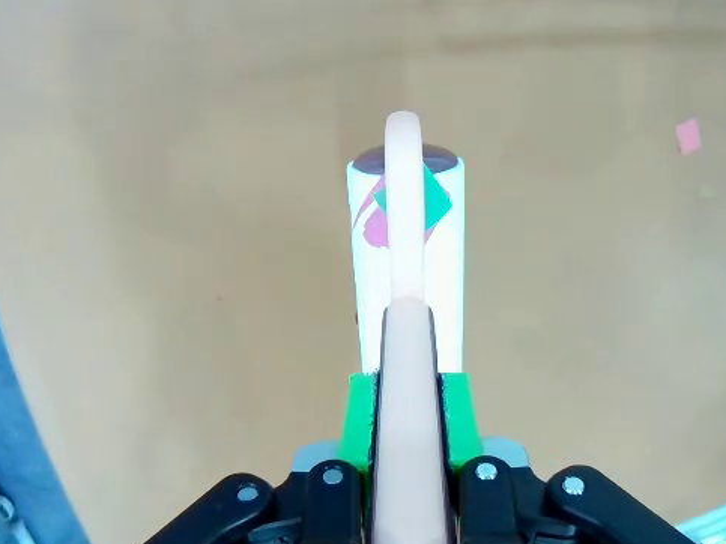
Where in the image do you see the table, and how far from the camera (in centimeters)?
(151, 193), 35.5 centimeters

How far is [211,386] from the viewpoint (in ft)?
1.303

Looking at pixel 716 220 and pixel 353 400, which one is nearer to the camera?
pixel 353 400

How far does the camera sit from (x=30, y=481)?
4.330ft

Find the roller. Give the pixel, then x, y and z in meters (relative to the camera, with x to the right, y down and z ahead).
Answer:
(445, 283), at (0.029, 0.004, 0.190)

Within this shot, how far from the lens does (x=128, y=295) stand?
14.69 inches

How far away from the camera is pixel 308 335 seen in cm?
39.2

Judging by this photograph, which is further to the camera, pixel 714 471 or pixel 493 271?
pixel 714 471

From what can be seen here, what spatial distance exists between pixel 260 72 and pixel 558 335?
0.965 feet

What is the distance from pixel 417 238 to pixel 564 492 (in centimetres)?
8.4

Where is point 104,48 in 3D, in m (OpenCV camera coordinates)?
(-0.179, -0.150, 0.323)

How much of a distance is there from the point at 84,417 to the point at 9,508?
136.0 centimetres

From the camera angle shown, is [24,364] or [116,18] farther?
[24,364]

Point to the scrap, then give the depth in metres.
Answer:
[689,137], 0.371 metres

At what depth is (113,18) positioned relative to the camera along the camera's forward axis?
31.8 centimetres

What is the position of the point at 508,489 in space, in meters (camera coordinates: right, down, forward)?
(0.031, 0.047, 0.108)

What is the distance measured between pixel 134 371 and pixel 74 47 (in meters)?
0.241

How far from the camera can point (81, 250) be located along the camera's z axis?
0.361 metres

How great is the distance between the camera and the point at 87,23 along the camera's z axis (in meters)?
0.317

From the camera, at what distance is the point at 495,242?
0.383 m
